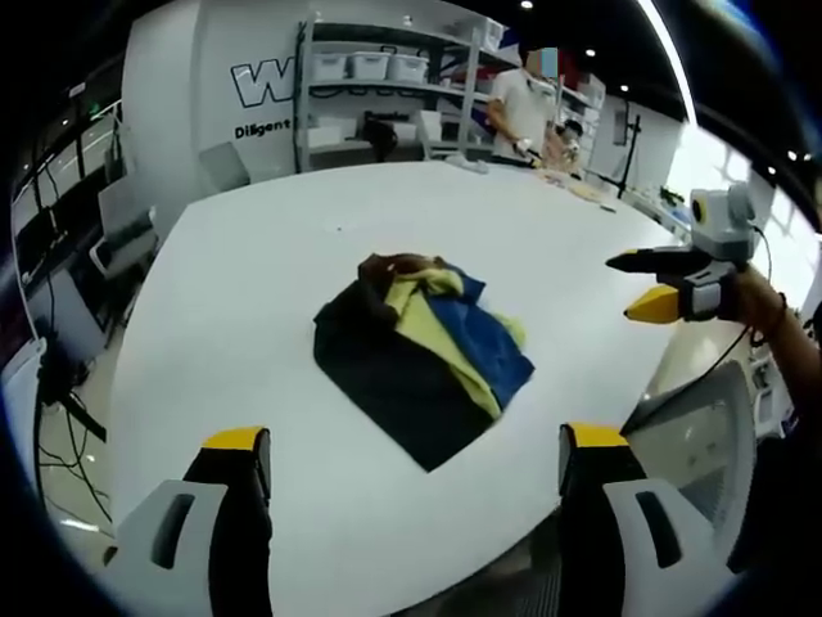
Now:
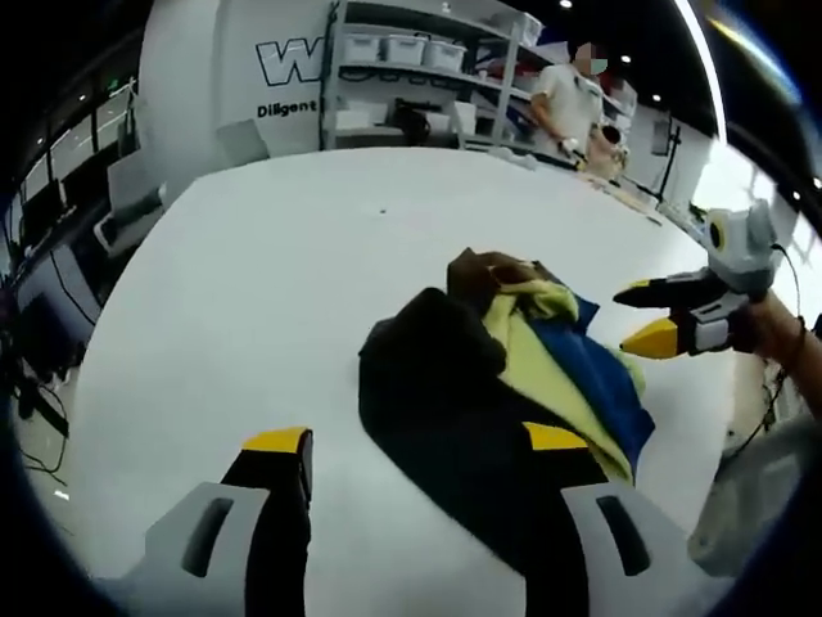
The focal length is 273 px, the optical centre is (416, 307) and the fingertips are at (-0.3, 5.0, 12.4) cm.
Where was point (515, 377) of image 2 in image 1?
[410, 332]
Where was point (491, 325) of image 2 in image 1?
[391, 300]
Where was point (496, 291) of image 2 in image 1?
[393, 278]
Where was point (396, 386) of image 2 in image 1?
[335, 340]
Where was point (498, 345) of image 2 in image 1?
[393, 312]
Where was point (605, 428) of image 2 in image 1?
[472, 366]
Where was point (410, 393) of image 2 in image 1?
[343, 344]
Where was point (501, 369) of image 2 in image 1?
[393, 327]
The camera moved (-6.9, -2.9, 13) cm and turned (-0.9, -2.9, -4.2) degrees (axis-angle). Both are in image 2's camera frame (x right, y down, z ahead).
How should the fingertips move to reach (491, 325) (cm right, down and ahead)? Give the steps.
Match in image 1: (391, 300)
Lens distortion: small
Corrected for the turn = (391, 300) rotated by (0.9, 2.9, 4.2) degrees = (406, 294)
Shift in x = 406 − 491 = -85 px
Pixels from centre = 406 − 416 = -10 px
Depth = (focal length × move right − pixels from centre × move ahead) / shift = (273 × (-6.9) − (-10) × 13) / (-85) = (-1883.7 − (-130)) / (-85) = -1753.7 / (-85) = 20.6 cm
Right of the camera = (x − centre x) × depth / focal length = (491 − 416) × 20.6 / 273 = 5.7 cm
Down from the camera = (y − centre y) × depth / focal length = (325 − 307) × 20.6 / 273 = 1.4 cm
From the fingertips = (right, down, depth) − fingertips = (5.7, 1.4, 20.6) − (-0.3, 5.0, 12.4) = (6.0, -3.6, 8.2) cm
Between the fingers? no
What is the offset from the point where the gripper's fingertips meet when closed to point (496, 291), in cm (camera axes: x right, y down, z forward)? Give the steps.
Match in image 1: (393, 278)
Lens distortion: small
Corrected for the turn = (393, 278) rotated by (0.9, 2.9, 4.2) degrees = (409, 273)
Shift in x = 409 − 496 = -87 px
Pixels from centre = 409 − 416 = -7 px
Depth = (focal length × move right − pixels from centre × move ahead) / shift = (273 × (-6.9) − (-7) × 13) / (-87) = (-1883.7 − (-91)) / (-87) = -1792.7 / (-87) = 20.6 cm
Right of the camera ≈ 6.2 cm
Down from the camera ≈ -1.3 cm
From the fingertips = (right, down, depth) − fingertips = (6.2, -1.3, 20.6) − (-0.3, 5.0, 12.4) = (6.5, -6.3, 8.2) cm
Between the fingers? no
